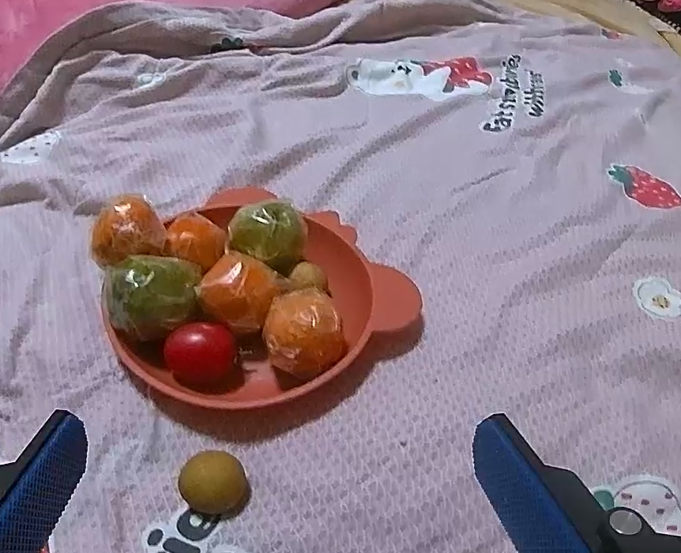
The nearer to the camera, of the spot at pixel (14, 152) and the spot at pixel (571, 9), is the spot at pixel (14, 152).
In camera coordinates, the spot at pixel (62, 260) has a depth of 27.4 cm.
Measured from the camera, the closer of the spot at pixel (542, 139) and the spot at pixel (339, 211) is the spot at pixel (339, 211).
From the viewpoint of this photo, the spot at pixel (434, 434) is 18.8 cm away.
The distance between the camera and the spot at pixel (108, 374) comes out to 21.6 cm.
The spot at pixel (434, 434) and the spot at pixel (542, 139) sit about 29.6 cm from each other.
